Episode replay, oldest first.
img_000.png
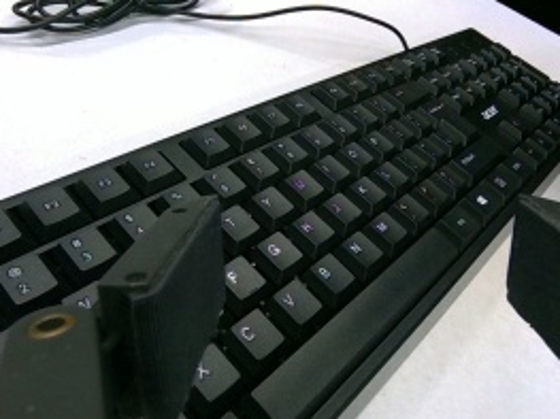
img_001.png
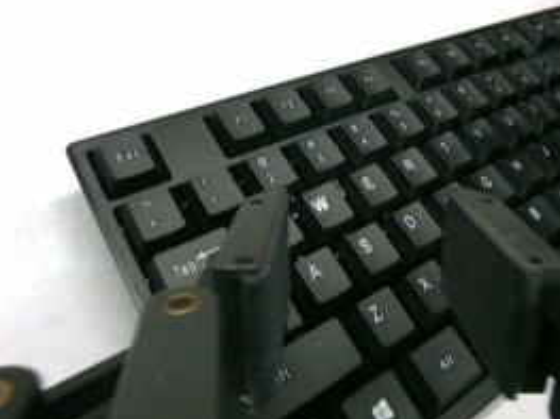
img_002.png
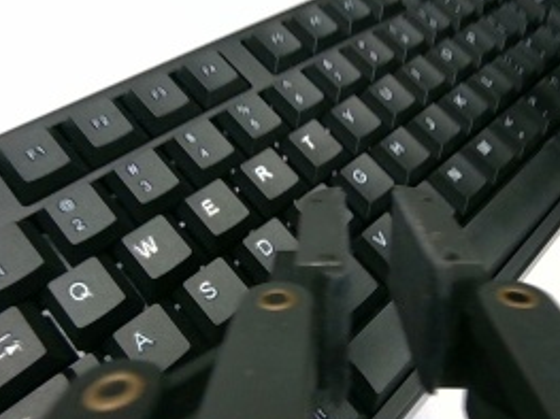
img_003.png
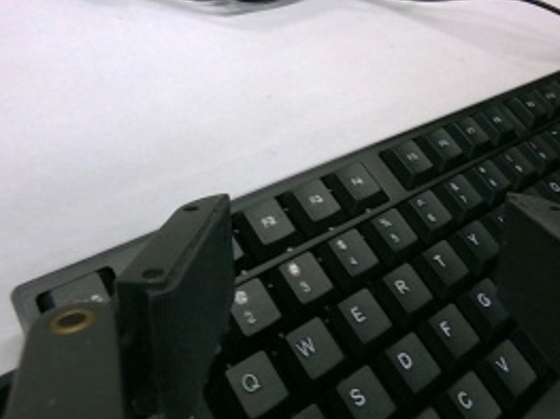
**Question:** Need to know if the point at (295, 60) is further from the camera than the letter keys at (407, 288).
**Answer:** yes

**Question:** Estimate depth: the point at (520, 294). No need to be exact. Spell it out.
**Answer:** nine centimetres

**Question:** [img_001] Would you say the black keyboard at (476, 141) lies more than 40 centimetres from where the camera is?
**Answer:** no

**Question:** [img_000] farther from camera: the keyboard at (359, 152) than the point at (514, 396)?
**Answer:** yes

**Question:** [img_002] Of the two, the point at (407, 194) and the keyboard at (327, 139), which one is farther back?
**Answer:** the keyboard at (327, 139)

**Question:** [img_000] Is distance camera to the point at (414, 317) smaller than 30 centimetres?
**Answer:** yes

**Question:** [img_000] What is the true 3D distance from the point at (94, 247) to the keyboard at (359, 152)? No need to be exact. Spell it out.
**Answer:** twelve centimetres

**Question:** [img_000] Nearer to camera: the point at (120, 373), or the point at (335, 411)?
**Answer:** the point at (120, 373)

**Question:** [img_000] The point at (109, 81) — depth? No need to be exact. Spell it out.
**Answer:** twenty-five centimetres

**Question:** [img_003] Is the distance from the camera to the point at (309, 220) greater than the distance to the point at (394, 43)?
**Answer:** no

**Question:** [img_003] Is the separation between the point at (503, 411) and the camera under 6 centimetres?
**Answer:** no

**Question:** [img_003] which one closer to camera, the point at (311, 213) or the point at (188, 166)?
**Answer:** the point at (311, 213)

